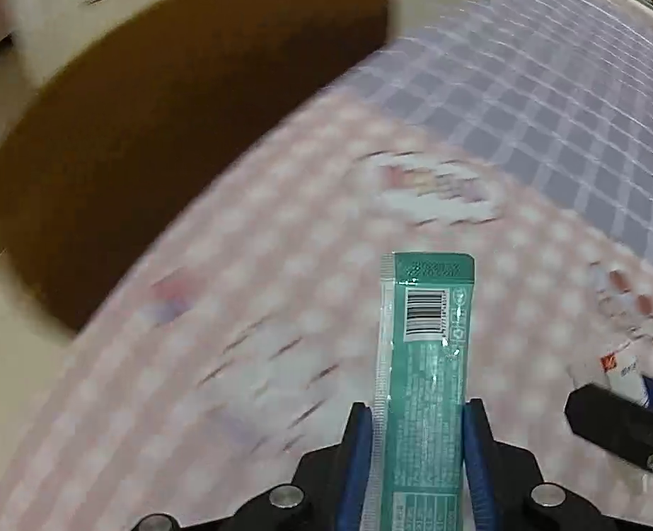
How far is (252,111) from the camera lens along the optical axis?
12.41 inches

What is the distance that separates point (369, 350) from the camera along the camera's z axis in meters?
0.212

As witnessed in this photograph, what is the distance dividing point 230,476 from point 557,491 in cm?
15.2

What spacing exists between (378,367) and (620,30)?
67.4cm

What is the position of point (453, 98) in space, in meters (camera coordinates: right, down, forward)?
(0.097, -0.138, 0.325)

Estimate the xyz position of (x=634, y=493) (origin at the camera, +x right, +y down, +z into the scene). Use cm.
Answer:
(16.3, 12.5, 16.9)

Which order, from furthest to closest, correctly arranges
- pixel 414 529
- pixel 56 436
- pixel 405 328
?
pixel 56 436 → pixel 405 328 → pixel 414 529

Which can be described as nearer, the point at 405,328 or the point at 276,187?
the point at 405,328

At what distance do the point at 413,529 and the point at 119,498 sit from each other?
0.476 ft

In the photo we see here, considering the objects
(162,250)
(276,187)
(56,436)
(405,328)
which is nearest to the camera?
(405,328)

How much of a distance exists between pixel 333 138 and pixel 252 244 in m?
0.099

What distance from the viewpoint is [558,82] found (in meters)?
0.363

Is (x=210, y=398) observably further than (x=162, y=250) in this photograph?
No

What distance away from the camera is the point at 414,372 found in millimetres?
124

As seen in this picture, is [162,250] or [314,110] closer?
[162,250]

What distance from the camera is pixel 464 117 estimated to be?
0.314 m

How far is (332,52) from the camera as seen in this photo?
0.366 meters

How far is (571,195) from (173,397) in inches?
11.38

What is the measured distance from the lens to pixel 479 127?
309mm

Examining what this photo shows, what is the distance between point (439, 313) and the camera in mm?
130

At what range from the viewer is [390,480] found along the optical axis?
0.109 m

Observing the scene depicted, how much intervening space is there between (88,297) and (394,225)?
0.191 meters

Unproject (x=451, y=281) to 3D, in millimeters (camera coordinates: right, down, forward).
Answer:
(39, 5, 133)
